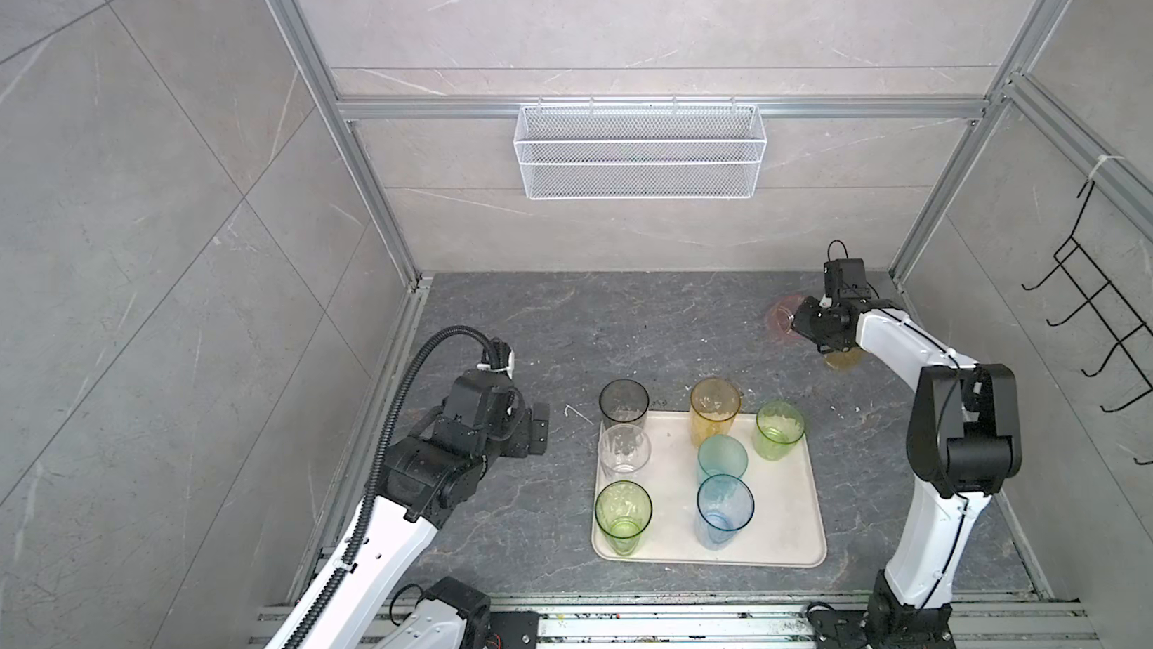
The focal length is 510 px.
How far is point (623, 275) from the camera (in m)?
1.239
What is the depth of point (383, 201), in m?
1.095
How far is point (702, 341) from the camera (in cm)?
110.6
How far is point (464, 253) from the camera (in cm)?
123.2
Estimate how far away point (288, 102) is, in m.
0.837
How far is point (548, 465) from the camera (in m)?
0.927
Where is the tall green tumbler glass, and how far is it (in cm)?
(623, 516), 84.7 cm
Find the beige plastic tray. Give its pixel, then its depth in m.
(709, 503), 0.740 m
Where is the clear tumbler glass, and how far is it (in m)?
(624, 448), 0.874 m
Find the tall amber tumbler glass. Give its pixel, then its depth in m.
(712, 415), 0.830 m
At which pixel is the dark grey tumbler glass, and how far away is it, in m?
(618, 397), 0.859 m
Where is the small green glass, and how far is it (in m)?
(779, 424), 0.960 m
